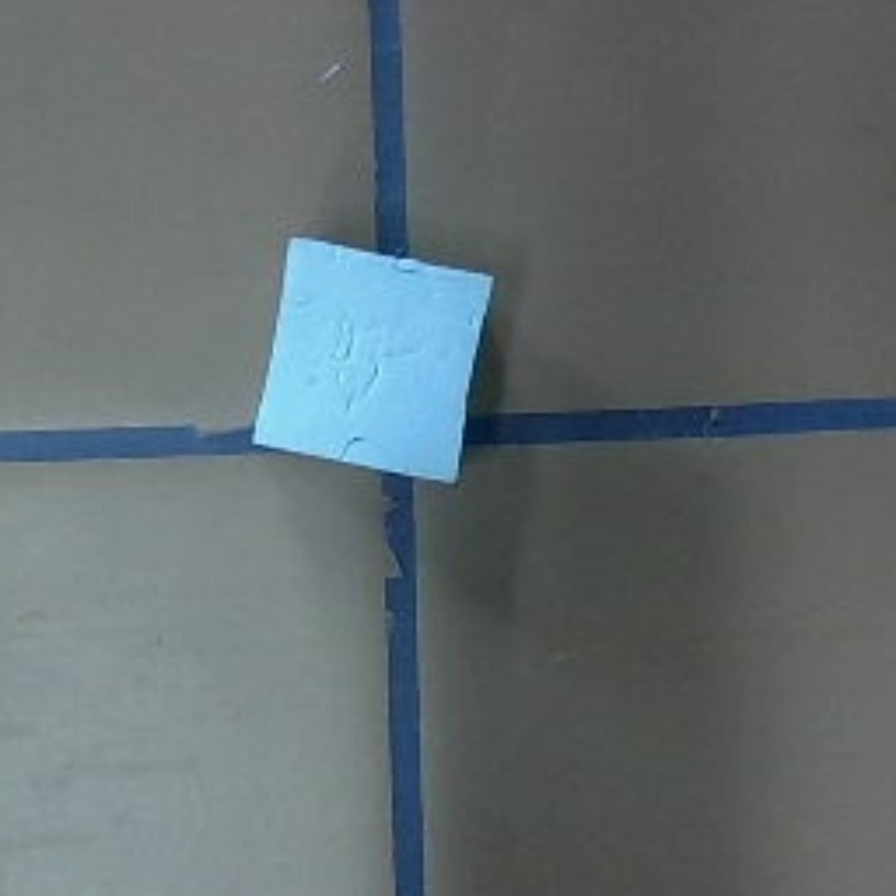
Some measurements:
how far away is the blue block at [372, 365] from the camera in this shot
18.2 in

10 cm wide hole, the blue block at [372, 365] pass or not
yes

